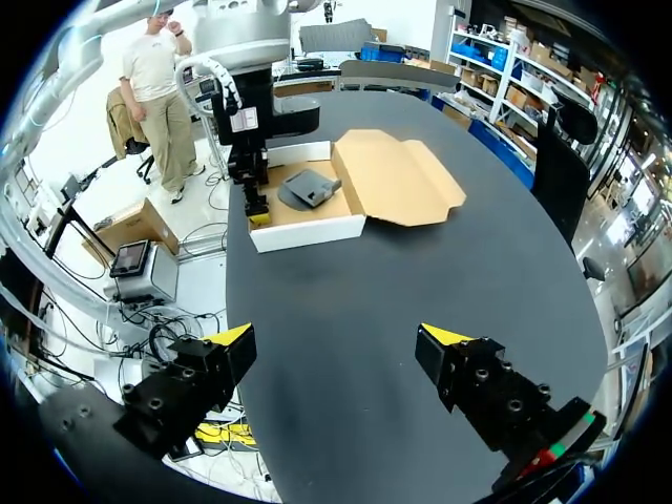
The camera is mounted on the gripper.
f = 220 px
Does the surface at 344,296 lie beyond 0.1 m of the camera? True or false? True.
Quick one: the surface at 349,198 or the surface at 470,146, which is farther out from the camera? The surface at 470,146.
Along the viewing direction, how far away is the surface at 411,407? 0.179 m.
How far does the camera sit from the surface at 326,191? 0.324 m.
How far is the surface at 398,358 from where the picture was taken? 0.210 m.
